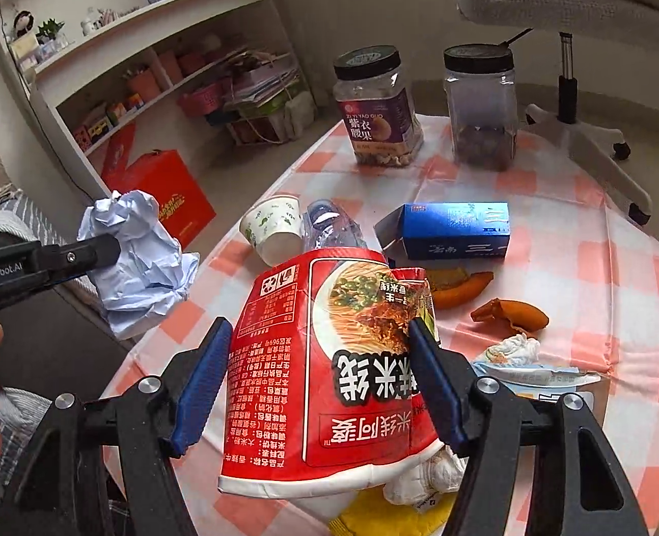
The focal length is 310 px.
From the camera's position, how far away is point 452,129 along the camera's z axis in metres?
0.38

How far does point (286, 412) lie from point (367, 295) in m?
0.05

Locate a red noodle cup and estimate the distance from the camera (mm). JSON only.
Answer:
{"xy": [321, 369], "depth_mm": 97}

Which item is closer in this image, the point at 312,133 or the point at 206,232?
the point at 206,232

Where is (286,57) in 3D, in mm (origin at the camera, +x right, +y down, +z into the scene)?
(-181, -907, 1134)

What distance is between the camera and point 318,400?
3.64 inches

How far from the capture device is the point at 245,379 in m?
0.10

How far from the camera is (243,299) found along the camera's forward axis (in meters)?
0.37

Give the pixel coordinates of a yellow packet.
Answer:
(387,523)

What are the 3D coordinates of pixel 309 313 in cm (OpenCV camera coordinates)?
(-0.7, 1.6, 10.8)

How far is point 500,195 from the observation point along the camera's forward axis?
34.3 centimetres

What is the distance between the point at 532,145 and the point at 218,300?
512 mm

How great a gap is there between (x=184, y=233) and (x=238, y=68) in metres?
0.71

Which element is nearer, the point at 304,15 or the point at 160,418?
the point at 160,418

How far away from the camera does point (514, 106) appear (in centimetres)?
31.2

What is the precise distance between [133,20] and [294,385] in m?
1.01

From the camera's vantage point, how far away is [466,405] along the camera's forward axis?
0.07 m

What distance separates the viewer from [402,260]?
33.3 cm

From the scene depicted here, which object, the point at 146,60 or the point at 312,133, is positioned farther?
the point at 312,133
